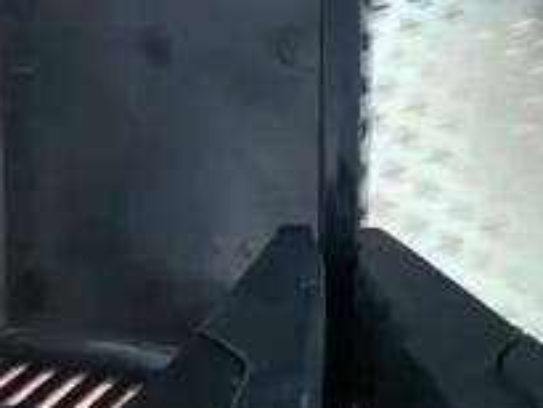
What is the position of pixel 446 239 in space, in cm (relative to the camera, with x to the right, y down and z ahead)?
(5.0, 1.0, 24.7)

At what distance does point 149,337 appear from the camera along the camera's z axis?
16.7 centimetres

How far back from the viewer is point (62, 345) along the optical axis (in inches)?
6.76

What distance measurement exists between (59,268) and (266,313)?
0.326ft

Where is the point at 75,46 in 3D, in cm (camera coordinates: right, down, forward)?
(-3.8, -3.1, 16.4)

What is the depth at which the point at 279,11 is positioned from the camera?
0.150 metres

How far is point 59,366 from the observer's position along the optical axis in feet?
0.547

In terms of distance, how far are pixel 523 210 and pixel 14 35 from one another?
0.519 feet

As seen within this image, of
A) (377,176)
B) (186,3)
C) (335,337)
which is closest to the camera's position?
(335,337)

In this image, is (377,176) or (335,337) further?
(377,176)

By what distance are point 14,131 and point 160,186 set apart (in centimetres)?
3.3

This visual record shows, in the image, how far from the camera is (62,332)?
0.172 meters

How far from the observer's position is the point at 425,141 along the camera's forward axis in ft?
0.828

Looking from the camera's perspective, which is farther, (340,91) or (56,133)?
(56,133)

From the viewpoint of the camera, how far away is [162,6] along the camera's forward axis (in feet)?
0.517

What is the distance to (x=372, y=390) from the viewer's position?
89mm

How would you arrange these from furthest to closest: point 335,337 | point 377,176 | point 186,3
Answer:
point 377,176 > point 186,3 > point 335,337

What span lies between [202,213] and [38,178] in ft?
0.117

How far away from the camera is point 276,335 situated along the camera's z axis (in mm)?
76

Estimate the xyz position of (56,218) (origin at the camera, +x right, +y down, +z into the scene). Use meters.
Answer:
(-0.042, 0.003, 0.170)

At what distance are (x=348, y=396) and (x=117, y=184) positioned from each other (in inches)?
3.10

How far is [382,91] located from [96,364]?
125mm
